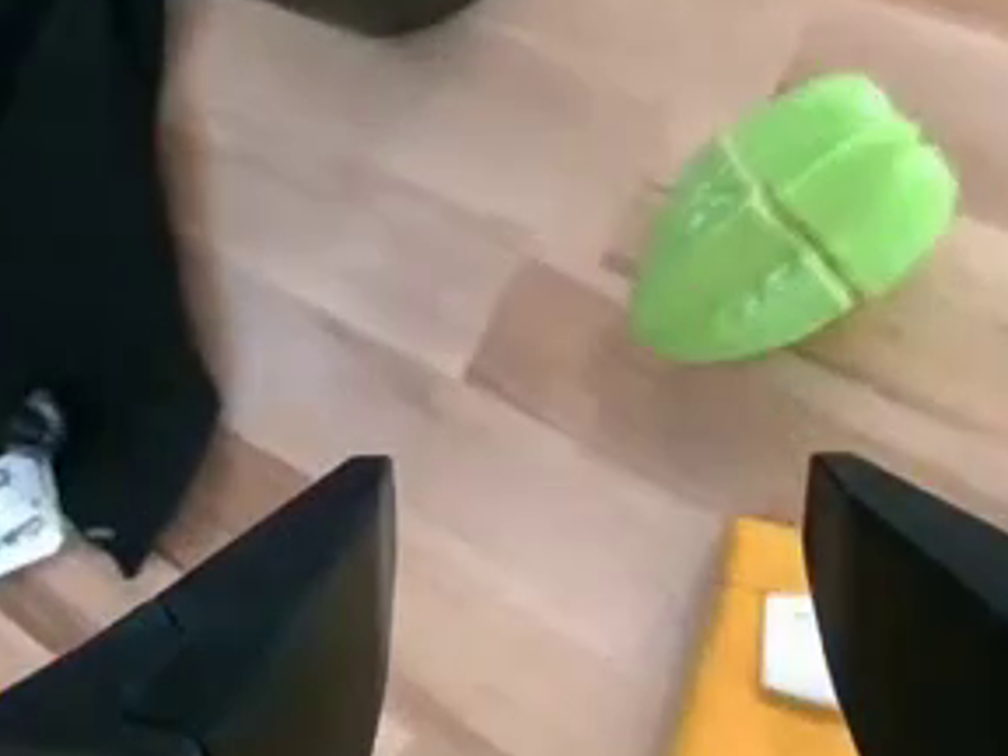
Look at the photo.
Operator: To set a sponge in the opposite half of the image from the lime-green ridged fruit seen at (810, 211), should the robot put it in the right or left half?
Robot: left
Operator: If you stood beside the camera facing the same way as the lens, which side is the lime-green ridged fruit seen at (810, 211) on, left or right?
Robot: right
